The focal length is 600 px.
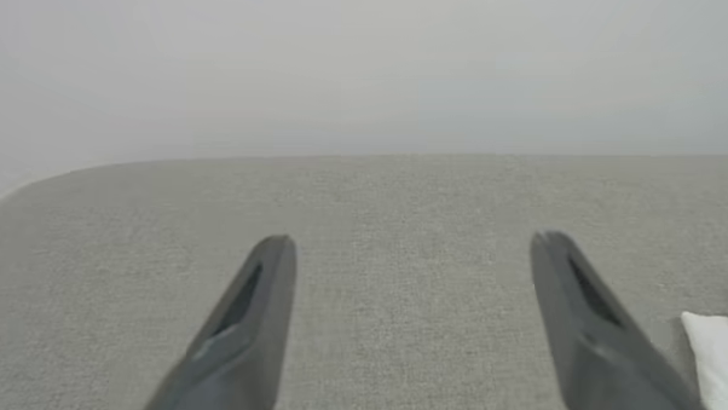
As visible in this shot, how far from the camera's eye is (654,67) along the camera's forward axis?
0.586 metres

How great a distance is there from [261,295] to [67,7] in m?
0.541

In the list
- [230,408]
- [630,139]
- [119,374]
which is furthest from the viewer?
[630,139]

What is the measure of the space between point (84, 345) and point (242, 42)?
322 millimetres

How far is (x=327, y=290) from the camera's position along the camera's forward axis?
0.348 m

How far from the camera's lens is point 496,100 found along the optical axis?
23.75 inches

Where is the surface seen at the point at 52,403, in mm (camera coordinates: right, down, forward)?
(-150, 96, 303)

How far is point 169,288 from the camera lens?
14.23 inches

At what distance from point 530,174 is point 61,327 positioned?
312 mm

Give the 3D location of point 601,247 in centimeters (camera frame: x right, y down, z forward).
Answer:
(14.4, 2.6, 35.1)

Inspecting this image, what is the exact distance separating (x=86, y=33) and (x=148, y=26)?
0.056 m

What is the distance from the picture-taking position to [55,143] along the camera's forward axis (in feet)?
2.015

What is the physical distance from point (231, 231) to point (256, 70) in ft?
0.749

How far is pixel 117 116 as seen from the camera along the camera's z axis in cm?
59.9

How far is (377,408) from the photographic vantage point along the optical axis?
0.923ft

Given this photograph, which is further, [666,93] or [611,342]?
[666,93]

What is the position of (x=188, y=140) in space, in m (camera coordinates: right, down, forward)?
(-0.179, -0.066, 0.618)

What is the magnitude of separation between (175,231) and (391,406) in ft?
0.662

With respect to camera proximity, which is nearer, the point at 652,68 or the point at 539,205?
the point at 539,205

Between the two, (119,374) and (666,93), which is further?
(666,93)

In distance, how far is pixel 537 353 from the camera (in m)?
0.294

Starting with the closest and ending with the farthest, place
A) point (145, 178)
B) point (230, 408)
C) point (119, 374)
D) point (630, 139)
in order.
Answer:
point (230, 408)
point (119, 374)
point (145, 178)
point (630, 139)

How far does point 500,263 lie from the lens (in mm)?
351
